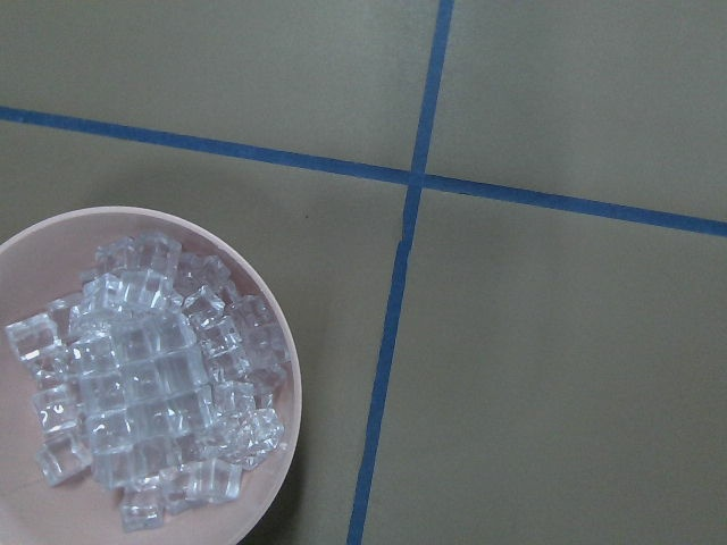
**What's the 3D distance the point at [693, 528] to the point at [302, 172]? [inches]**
14.5

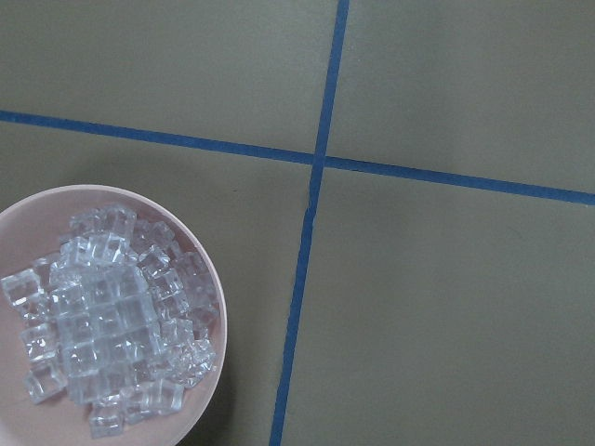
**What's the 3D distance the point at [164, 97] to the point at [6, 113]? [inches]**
6.0

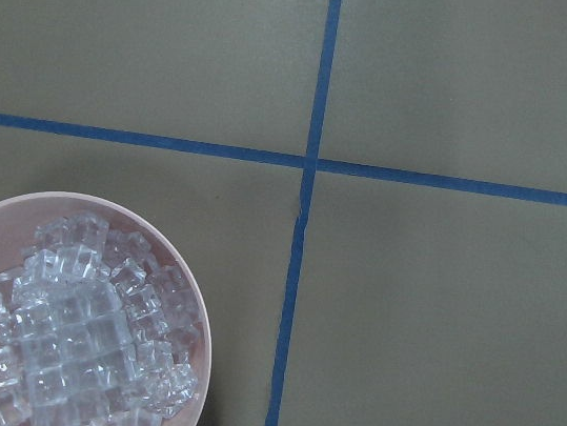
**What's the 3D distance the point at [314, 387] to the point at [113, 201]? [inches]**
8.8

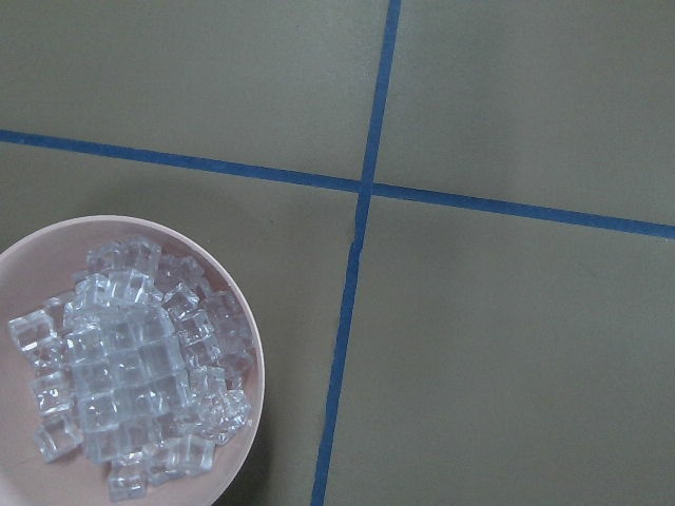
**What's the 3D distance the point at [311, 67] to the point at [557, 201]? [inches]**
9.0

